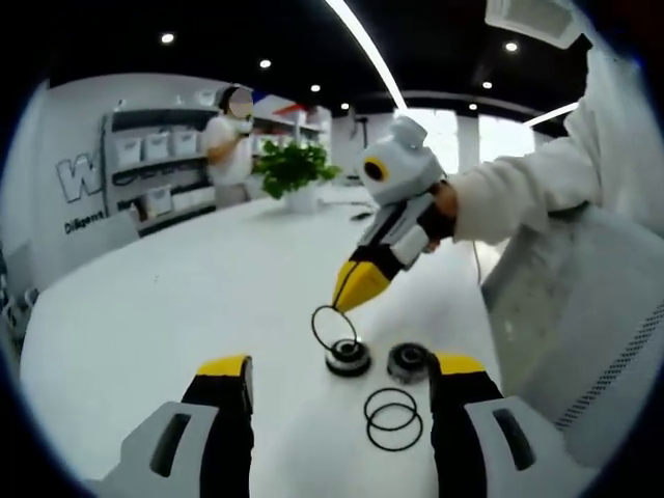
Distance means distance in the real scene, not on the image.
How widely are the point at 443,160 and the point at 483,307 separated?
17.074 ft

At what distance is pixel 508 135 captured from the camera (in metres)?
3.444

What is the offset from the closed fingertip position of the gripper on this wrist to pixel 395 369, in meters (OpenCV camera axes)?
(0.047, 0.041, 0.052)

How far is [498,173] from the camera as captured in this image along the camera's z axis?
0.198 m

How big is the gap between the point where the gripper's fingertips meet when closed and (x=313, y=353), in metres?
0.108

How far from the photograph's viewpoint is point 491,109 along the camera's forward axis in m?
3.396

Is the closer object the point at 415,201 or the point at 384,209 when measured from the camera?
the point at 415,201

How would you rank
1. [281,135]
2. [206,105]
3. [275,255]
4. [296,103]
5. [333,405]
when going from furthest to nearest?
1. [296,103]
2. [281,135]
3. [206,105]
4. [275,255]
5. [333,405]

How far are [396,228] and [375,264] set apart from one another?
3.9cm

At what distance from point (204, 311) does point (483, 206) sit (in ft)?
1.260

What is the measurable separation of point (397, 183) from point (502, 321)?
0.249m

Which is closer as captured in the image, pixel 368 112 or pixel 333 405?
pixel 333 405

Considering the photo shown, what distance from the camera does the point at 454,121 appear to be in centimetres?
395.7

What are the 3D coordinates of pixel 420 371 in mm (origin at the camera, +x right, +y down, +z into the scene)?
(72, 101, 161)

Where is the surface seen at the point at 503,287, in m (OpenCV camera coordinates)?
(0.262, 0.052, 0.273)

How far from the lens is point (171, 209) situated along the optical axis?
179.9 cm

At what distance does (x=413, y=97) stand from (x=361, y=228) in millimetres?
5074

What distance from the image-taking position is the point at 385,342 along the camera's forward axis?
8.70 inches

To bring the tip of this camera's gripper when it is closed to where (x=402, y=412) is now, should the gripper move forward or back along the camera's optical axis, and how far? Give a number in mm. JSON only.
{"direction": "forward", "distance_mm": 24}

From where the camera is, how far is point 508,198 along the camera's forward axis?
0.638ft

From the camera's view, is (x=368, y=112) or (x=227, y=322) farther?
(x=368, y=112)

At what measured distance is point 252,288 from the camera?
13.08 inches

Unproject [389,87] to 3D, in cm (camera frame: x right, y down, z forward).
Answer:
(95.7, -306.0, 310.3)

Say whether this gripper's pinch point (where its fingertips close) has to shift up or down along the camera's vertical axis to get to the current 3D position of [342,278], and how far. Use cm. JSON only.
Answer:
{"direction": "up", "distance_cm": 3.7}

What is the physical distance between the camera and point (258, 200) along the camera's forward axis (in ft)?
4.437

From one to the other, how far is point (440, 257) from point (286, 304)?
31.7 centimetres

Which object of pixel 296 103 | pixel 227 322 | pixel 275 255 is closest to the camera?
pixel 227 322
